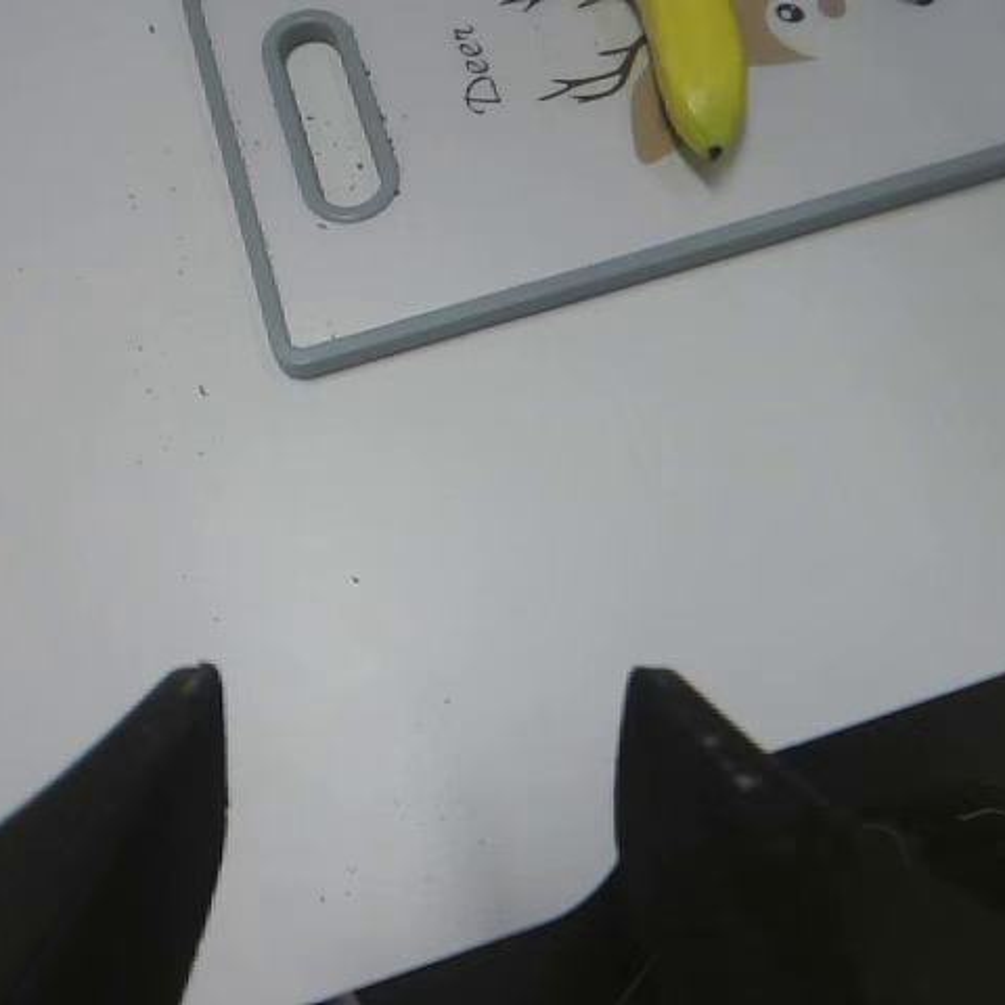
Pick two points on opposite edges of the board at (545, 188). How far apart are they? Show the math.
Actual size ≈ 27.7 cm
Opposite edges: (231, 188), (955, 188)
Size in the image = 955 − 231 = 724 px
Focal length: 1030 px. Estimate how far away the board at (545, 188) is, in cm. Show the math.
Depth = focal length × actual size / size in the image = 1030 × 27.7 / 724 = 39.4 cm
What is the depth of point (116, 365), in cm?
39.3
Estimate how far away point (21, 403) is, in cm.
39.1
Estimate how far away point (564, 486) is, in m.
0.358
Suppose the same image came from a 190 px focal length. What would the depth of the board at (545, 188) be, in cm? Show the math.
Depth = focal length × actual size / size in the image = 190 × 27.7 / 724 = 7.3 cm
